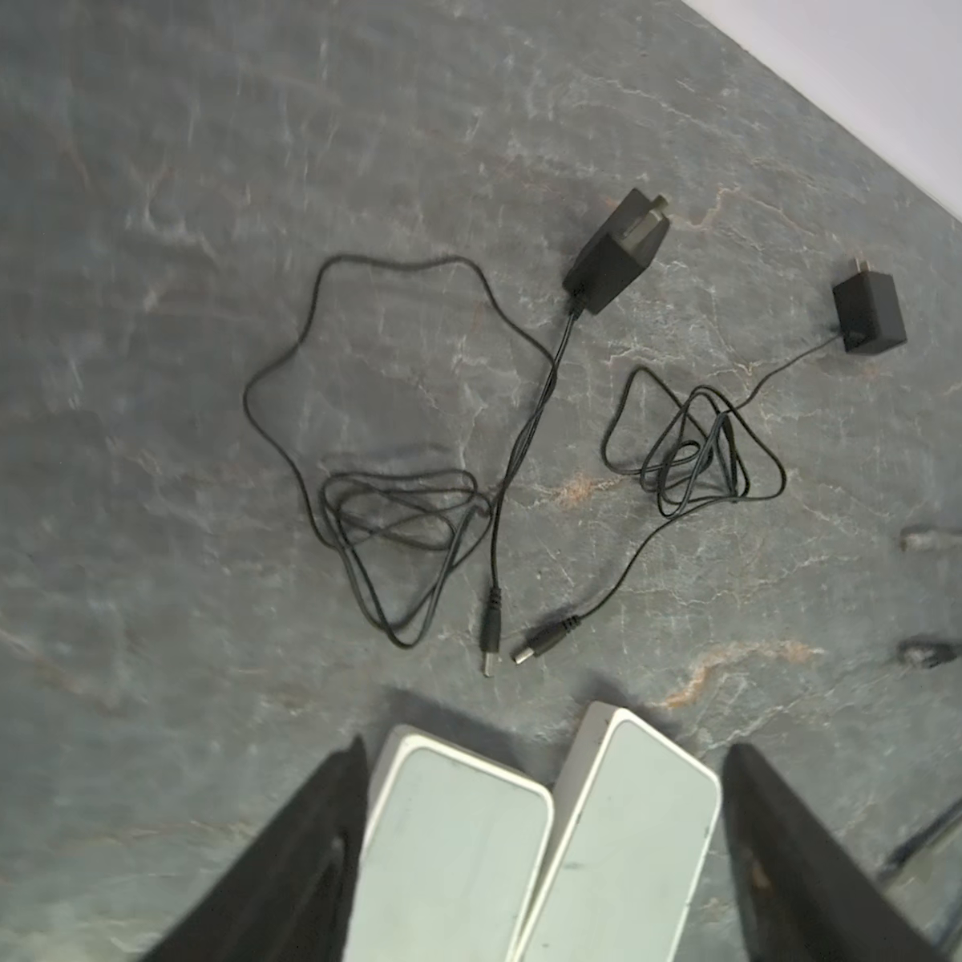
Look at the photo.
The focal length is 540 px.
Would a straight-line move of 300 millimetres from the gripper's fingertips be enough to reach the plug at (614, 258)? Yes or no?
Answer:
Yes.
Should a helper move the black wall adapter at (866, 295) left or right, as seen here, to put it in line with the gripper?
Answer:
Left.
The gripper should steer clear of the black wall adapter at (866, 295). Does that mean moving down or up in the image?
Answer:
Down.
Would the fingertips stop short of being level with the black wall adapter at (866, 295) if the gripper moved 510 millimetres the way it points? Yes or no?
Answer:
No.
